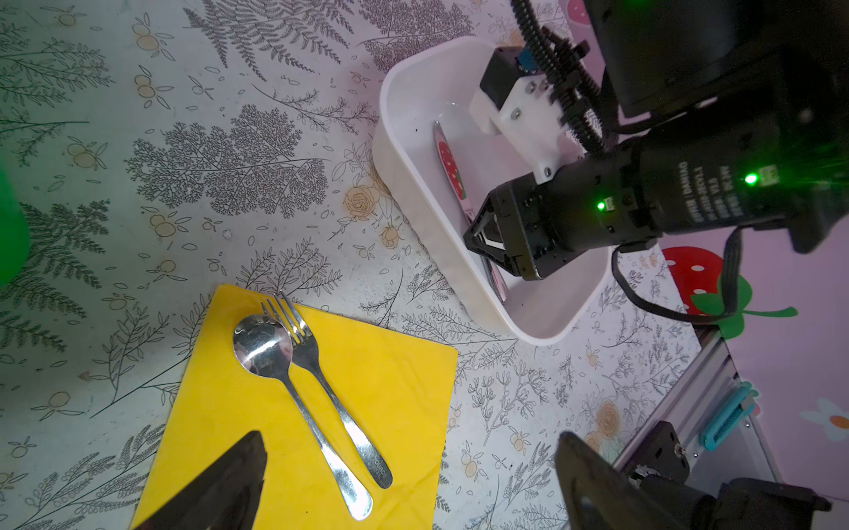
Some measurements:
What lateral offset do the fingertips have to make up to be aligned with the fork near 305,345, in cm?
left by 8.0

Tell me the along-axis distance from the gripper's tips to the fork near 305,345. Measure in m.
0.122

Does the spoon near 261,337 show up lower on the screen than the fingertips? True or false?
false

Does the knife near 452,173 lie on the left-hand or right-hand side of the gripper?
right

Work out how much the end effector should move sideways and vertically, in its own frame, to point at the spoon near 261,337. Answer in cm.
left by 10.0; down by 3.5

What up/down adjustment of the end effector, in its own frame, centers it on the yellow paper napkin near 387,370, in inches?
down by 3.5

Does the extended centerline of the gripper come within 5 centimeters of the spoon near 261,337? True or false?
false

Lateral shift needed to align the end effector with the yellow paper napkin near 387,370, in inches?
left by 0.7

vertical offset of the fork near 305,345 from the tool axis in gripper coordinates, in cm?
down by 5.8

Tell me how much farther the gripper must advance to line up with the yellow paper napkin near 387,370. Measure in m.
0.131

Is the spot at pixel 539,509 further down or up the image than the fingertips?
down

